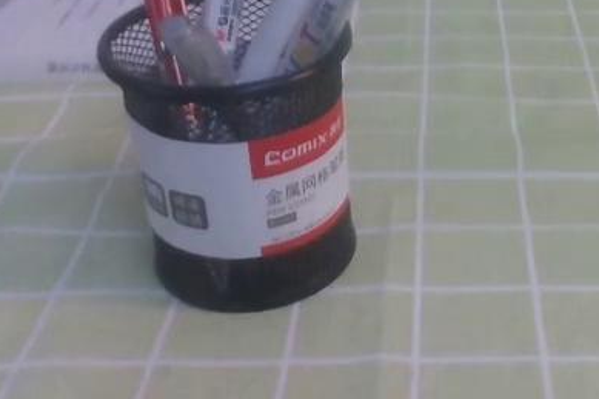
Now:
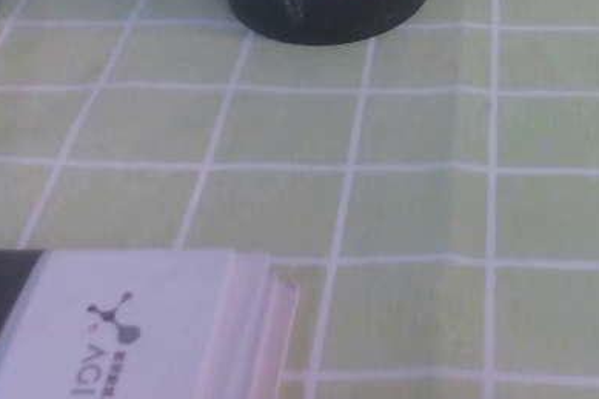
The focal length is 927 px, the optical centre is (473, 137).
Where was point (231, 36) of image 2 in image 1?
[156, 305]
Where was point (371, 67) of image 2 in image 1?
[295, 334]
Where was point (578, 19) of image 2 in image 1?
[497, 278]
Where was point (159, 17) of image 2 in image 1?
[84, 286]
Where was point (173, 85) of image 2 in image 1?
[93, 361]
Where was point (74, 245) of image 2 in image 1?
out of view
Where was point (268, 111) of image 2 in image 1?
[188, 388]
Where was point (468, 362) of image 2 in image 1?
out of view
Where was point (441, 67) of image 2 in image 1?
[364, 332]
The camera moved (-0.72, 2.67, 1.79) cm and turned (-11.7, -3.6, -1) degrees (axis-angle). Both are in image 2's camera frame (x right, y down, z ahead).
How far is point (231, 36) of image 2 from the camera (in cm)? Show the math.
In image 1: (156, 305)
Lens distortion: small
Without the rotation = (156, 305) rotated by (11.7, 3.6, 1) degrees = (223, 108)
Shift in y = 108 - 36 = 72 px
Pixels from centre = 108 - 137 = -29 px
Depth = (focal length * move down - pixels from centre * move ahead) / shift = (927 * 2.67 - (-29) * 1.79) / 72 = (2475.09 - (-51.91)) / 72 = 2527 / 72 = 35.1 cm
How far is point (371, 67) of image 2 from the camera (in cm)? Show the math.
In image 1: (295, 334)
Lens distortion: small
Without the rotation = (295, 334) rotated by (11.7, 3.6, 1) degrees = (356, 138)
Shift in y = 138 - 67 = 71 px
Pixels from centre = 138 - 137 = 1 px
Depth = (focal length * move down - pixels from centre * move ahead) / shift = (927 * 2.67 - 1 * 1.79) / 71 = (2475.09 - 1.79) / 71 = 2473.3 / 71 = 34.8 cm
